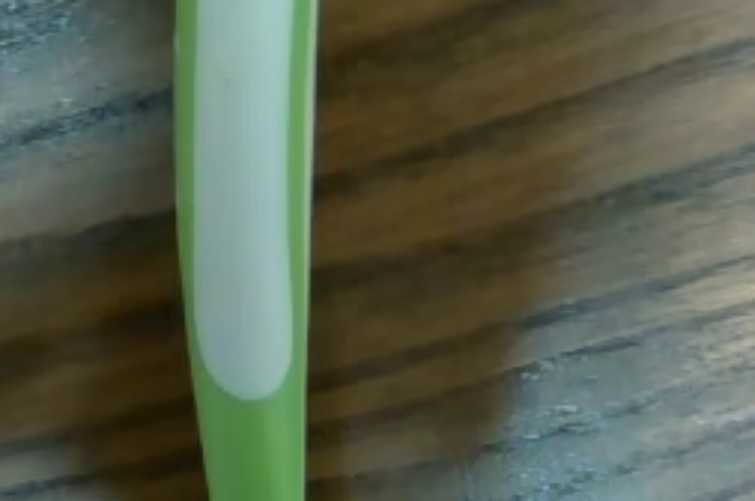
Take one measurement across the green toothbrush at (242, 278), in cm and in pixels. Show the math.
Real span ≈ 1.0 cm
Opposite edges: (182, 277), (305, 280)
Span in the image = √((305 − 182)² + (280 − 277)²) = 123 px
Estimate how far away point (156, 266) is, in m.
0.082
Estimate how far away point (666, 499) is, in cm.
9.0
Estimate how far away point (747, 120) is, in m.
0.076
